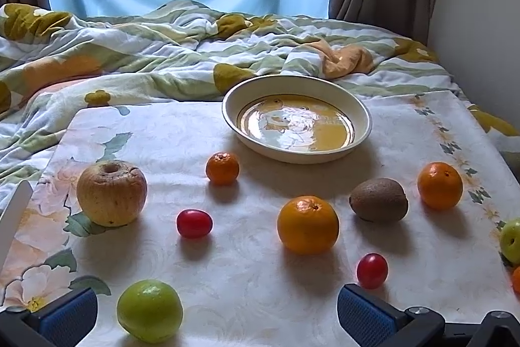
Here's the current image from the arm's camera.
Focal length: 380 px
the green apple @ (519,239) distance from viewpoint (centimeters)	29.9
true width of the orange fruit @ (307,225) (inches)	2.2
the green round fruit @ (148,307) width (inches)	2.0
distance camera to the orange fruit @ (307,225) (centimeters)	32.2
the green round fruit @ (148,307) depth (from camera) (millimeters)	267
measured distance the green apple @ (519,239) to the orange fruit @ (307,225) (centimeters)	24.1
